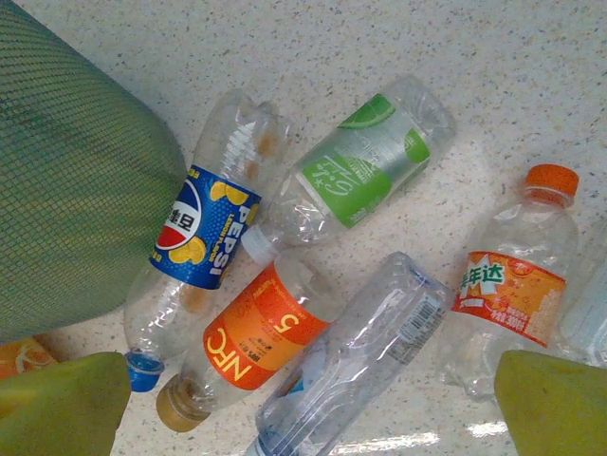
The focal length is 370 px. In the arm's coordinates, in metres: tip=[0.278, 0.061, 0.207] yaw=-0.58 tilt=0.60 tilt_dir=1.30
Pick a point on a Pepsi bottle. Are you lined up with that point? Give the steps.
Pepsi bottle: at (204, 228)
Spot straight below the gripper: (357, 310)
Error right in the picture: about -0.102 m
Error up in the picture: about 0.055 m
Picture right, in the arm's axes = (cos(yaw), sin(yaw)) = (cos(-0.58), sin(-0.58)) = (0.836, -0.548)
Picture up, in the arm's axes = (-sin(yaw), cos(yaw)) = (0.548, 0.836)
Move = error right * picture right + error up * picture up = -0.102 * (0.836, -0.548) + 0.055 * (0.548, 0.836) = (-0.055, 0.102) m
Target = tip + move = (0.278, 0.061) + (-0.055, 0.102) = (0.223, 0.163) m
Distance to move = sqrt((-0.055)^2 + 0.102^2) = 0.116 m
Lined up (within 0.02 m)? 0.116 >= 0.02, so no
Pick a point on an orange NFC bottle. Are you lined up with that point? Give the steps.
Orange NFC bottle: at (266, 337)
Spot straight below the gripper: (357, 310)
Error right in the picture: about -0.055 m
Error up in the picture: about -0.016 m
Picture right, in the arm's axes = (cos(yaw), sin(yaw)) = (cos(-0.58), sin(-0.58)) = (0.836, -0.548)
Picture up, in the arm's axes = (-sin(yaw), cos(yaw)) = (0.548, 0.836)
Move = error right * picture right + error up * picture up = -0.055 * (0.836, -0.548) + (-0.016) * (0.548, 0.836) = (-0.055, 0.017) m
Target = tip + move = (0.278, 0.061) + (-0.055, 0.017) = (0.223, 0.078) m
Distance to move = sqrt((-0.055)^2 + 0.017^2) = 0.058 m
Lined up (within 0.02 m)? 0.058 >= 0.02, so no
